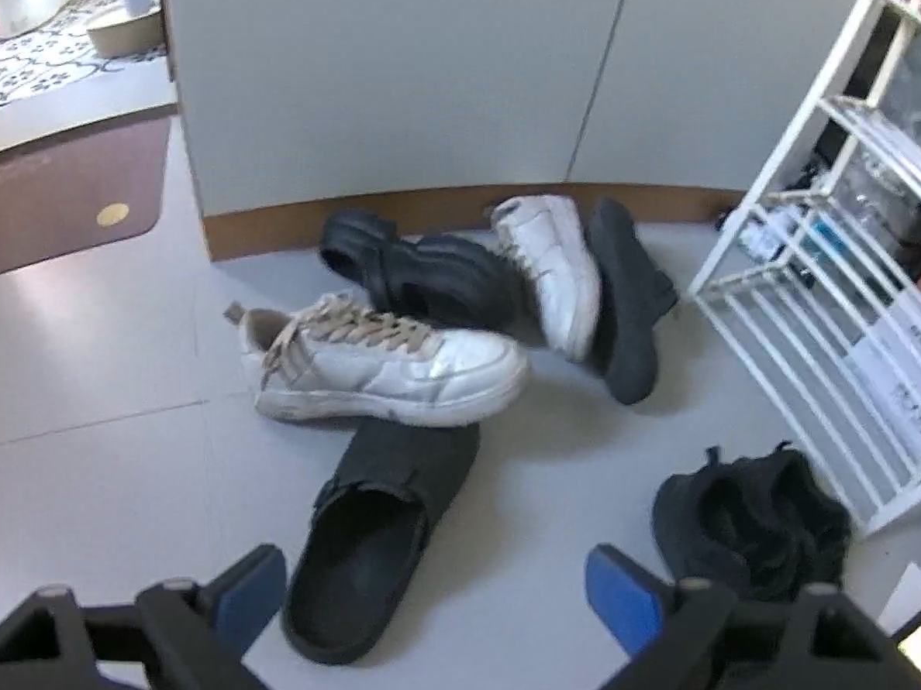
Q1. Versus the dark shoe located at (626, 305), is the black slip-on clog further right or further left in the image?
A1. left

Q2. In this wrist-camera shot, is the glossy black shoe located at (412, 263) to the right or the left of the dark shoe located at (626, 305)?
A2. left

Q3. Does the black slip-on clog have a width smaller than 2.9 in?
A3. no

Q4. In the wrist camera image, does the dark shoe located at (626, 305) need to be moved right or left to be at the white laced sneaker?
A4. left

Q5. Moving the black slip-on clog toward the glossy black shoe located at (412, 263): up or down, as seen in the picture?
A5. up

